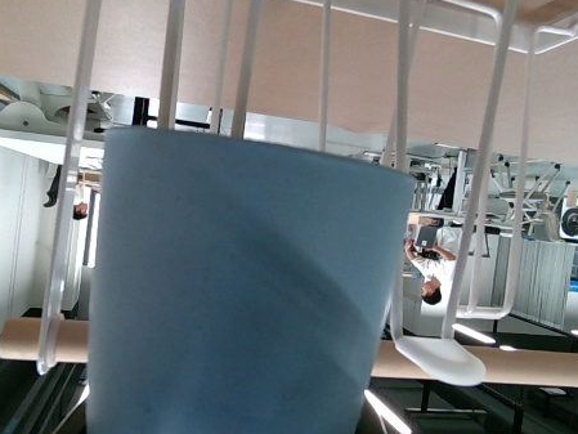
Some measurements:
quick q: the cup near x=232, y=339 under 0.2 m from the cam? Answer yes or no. yes
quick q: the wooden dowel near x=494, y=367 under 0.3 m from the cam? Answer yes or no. yes
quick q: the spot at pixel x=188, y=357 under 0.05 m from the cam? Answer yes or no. no
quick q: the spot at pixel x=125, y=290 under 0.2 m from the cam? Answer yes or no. yes
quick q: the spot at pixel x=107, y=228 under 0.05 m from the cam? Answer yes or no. no
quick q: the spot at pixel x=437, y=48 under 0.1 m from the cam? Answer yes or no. no
